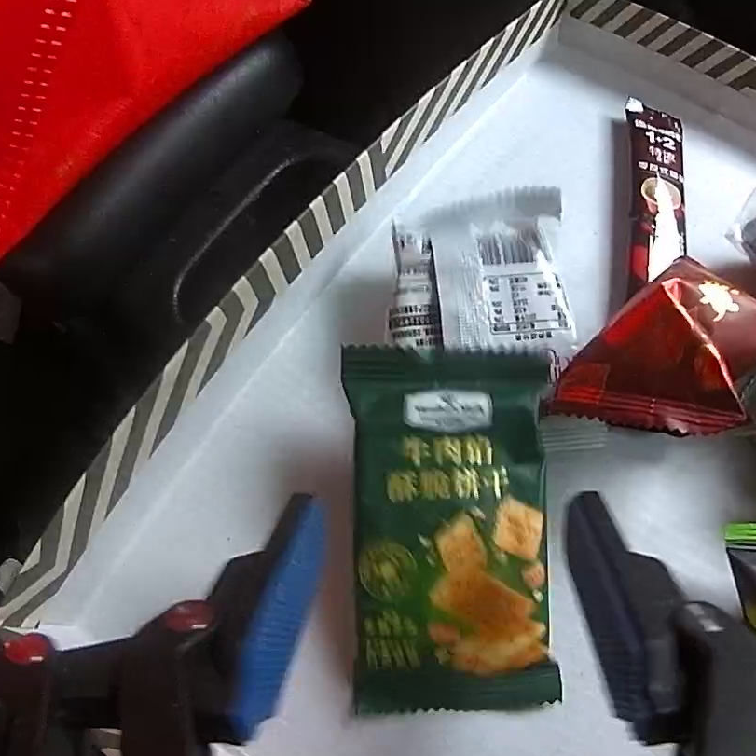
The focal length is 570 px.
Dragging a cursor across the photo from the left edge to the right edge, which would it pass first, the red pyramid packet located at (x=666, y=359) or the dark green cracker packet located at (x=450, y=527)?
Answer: the dark green cracker packet
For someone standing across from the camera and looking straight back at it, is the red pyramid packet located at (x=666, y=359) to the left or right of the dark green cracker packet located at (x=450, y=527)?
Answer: left
